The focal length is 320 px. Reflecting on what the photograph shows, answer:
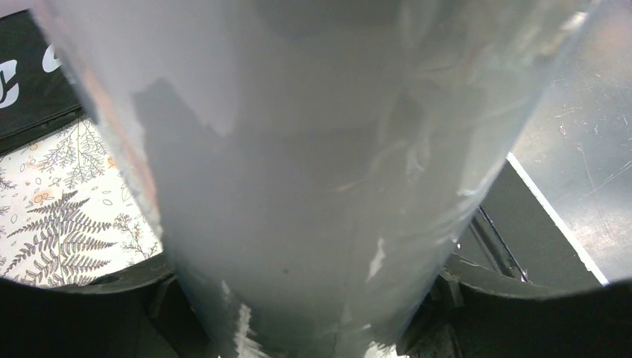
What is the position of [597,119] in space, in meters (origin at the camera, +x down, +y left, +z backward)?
(-0.074, -0.328, -0.372)

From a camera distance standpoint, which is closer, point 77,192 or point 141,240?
point 141,240

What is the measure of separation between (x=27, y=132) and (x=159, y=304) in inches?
16.92

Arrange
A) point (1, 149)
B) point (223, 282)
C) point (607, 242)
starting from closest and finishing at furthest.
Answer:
point (223, 282) < point (607, 242) < point (1, 149)

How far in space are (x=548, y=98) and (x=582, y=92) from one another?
46 millimetres

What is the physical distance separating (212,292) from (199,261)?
0.035 feet

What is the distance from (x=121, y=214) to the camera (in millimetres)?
324

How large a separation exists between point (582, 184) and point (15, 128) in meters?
0.631

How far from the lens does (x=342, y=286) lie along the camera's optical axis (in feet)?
0.211

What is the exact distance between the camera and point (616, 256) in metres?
0.288

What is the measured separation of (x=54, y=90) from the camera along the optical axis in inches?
15.75

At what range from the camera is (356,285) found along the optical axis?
2.55 inches

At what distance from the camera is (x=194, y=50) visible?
0.042 m

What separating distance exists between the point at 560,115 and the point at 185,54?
457 millimetres

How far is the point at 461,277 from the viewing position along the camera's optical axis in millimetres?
77

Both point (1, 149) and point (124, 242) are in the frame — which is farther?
point (1, 149)

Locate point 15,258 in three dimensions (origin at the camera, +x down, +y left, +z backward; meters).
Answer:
(0.072, 0.288, -0.302)

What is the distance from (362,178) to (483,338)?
43 millimetres

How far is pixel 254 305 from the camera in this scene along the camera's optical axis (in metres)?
0.069

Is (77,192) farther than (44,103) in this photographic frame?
No

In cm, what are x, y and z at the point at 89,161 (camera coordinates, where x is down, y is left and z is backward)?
(-2.4, 25.9, -36.0)

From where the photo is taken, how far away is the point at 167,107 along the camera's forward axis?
0.047m

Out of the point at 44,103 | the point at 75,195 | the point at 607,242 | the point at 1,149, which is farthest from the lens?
the point at 44,103
